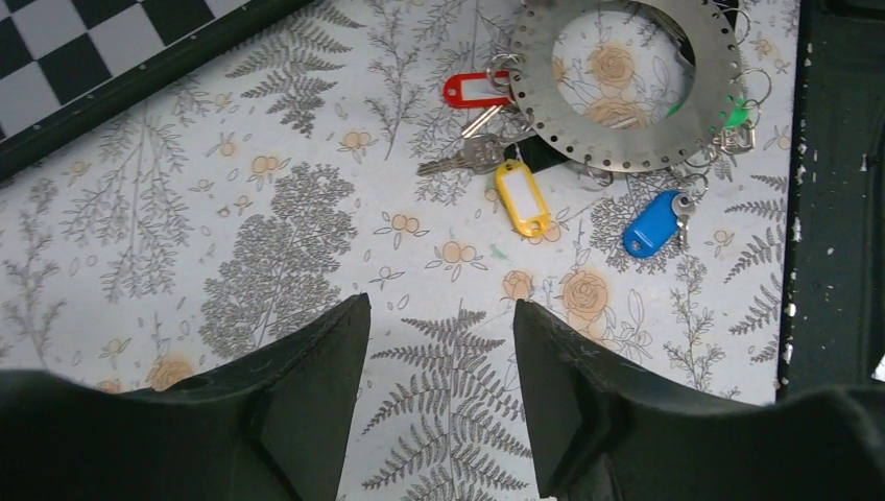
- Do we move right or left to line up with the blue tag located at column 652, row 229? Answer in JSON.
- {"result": "right"}
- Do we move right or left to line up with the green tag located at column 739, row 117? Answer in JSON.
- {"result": "right"}
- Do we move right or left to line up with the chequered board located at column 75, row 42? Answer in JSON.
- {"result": "left"}
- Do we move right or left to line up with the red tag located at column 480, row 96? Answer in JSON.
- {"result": "right"}
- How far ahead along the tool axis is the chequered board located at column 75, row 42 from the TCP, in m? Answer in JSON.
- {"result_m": 0.193}
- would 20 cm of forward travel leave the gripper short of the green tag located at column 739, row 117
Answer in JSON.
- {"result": false}
